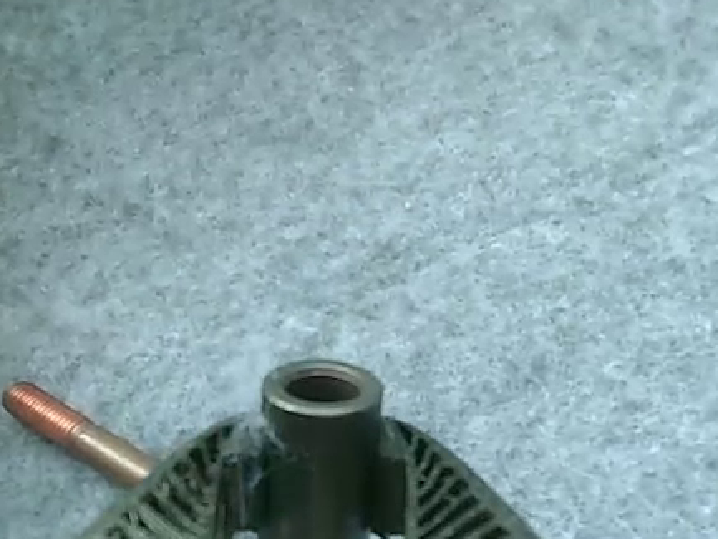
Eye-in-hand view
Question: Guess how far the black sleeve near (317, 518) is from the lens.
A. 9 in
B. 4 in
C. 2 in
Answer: B. 4 in

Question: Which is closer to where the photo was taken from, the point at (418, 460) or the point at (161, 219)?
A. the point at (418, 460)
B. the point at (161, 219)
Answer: A. the point at (418, 460)

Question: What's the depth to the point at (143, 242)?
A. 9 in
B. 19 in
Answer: A. 9 in

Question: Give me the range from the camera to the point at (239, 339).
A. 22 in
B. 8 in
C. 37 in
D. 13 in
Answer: B. 8 in

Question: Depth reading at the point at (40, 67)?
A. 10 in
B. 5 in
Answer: A. 10 in

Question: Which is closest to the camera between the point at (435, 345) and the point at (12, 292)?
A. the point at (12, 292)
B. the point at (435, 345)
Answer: B. the point at (435, 345)

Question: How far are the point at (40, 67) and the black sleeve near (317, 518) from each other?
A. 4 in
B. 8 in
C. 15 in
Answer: B. 8 in

